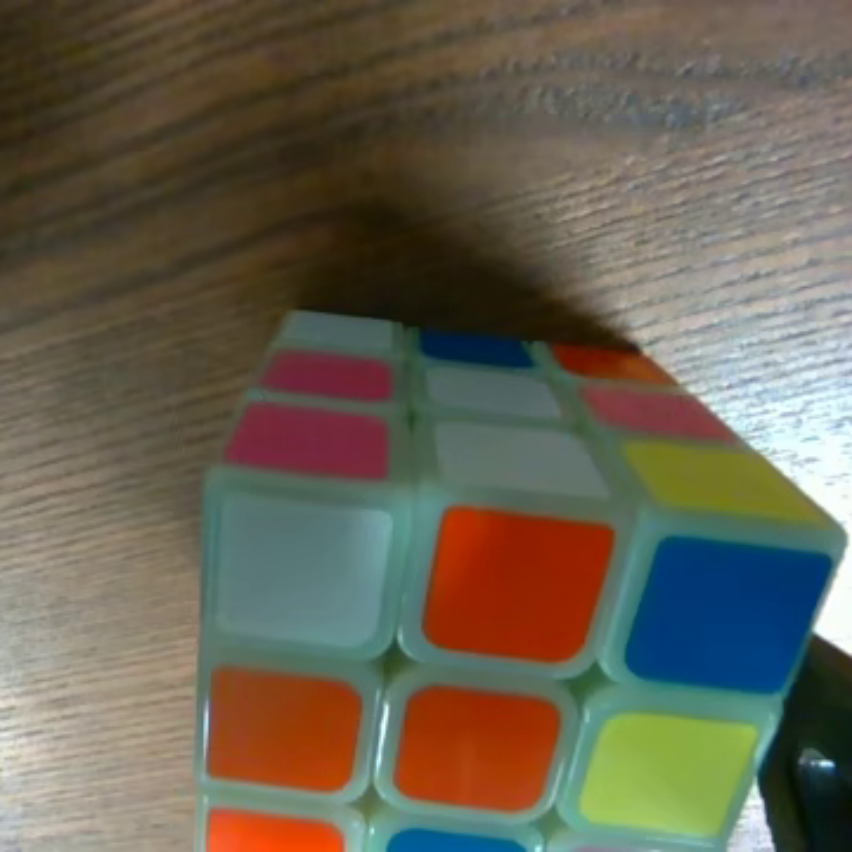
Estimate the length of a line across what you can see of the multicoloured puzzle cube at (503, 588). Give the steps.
Real size ≈ 5.4 cm
Endpoints: (204, 580), (822, 597)
Size in the image = sqrt((822 - 204)^2 + (597 - 580)^2) = 618 px
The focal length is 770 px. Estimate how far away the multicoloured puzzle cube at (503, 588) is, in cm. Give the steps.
Depth = focal length * real size / size in the image = 770 * 5.4 / 618 = 6.7 cm
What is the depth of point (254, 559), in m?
0.069
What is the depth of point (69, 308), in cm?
12.2
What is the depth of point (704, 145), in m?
0.106
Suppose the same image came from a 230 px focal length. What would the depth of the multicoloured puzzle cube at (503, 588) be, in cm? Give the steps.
Depth = focal length * real size / size in the image = 230 * 5.4 / 618 = 2.0 cm
